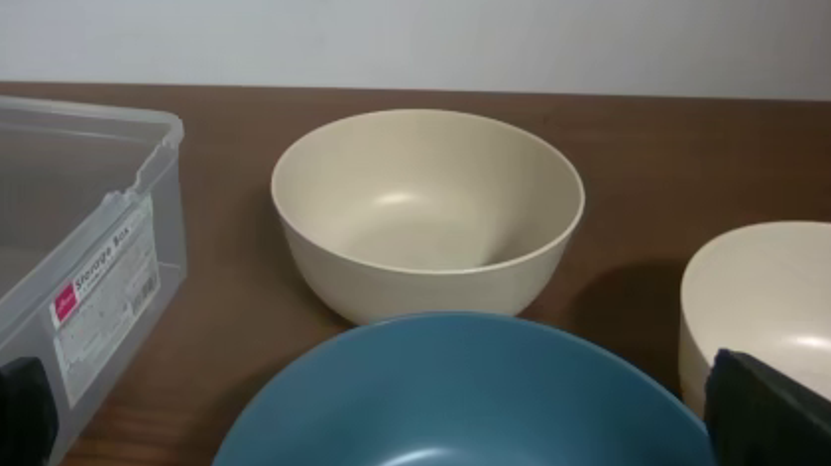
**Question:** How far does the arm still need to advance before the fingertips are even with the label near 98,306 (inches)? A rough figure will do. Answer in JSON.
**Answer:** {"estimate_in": 6}

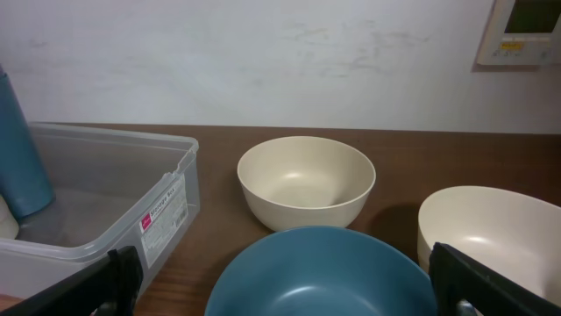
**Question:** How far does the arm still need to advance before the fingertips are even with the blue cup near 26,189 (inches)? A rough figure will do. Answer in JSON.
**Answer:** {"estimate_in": 9}

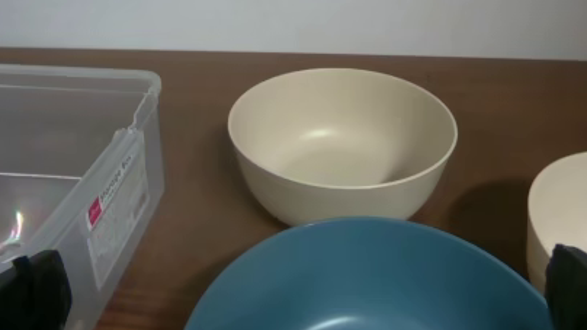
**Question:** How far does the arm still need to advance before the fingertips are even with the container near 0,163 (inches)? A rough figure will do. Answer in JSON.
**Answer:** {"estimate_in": 11}

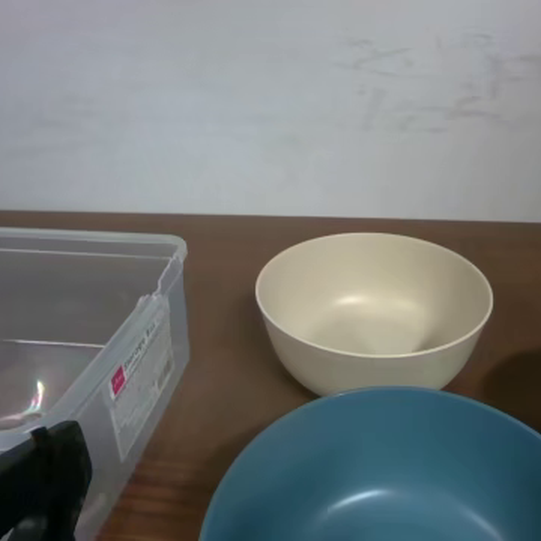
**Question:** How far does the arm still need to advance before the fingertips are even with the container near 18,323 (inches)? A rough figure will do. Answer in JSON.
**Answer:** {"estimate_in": 11}

